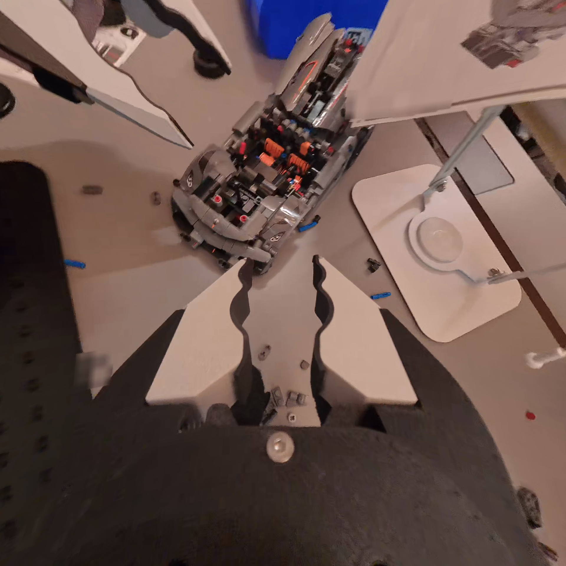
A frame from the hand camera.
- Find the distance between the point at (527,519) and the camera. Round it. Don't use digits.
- Twenty-three centimetres
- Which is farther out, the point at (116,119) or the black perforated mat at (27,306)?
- The point at (116,119)
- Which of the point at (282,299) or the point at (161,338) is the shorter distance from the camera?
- The point at (161,338)
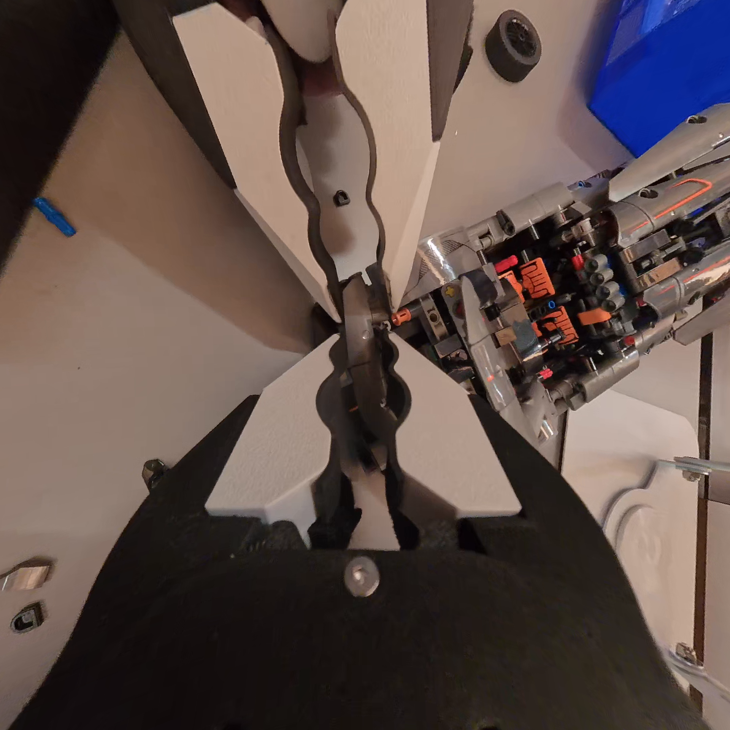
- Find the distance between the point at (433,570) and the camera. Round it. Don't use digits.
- Five centimetres
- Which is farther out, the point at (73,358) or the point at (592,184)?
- The point at (592,184)
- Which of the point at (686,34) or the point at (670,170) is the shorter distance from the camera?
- The point at (670,170)
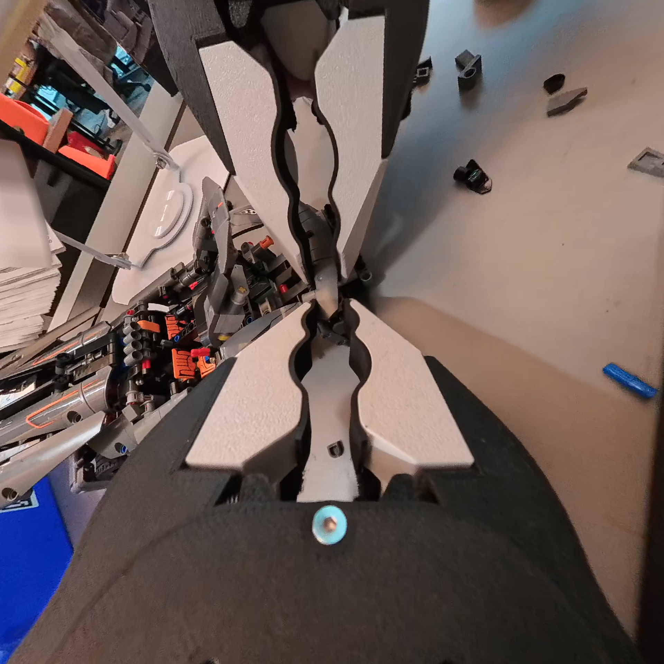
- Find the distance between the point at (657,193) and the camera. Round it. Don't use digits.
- Twelve centimetres
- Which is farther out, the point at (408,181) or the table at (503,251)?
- The point at (408,181)
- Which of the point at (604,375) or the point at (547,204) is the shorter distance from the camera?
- The point at (604,375)
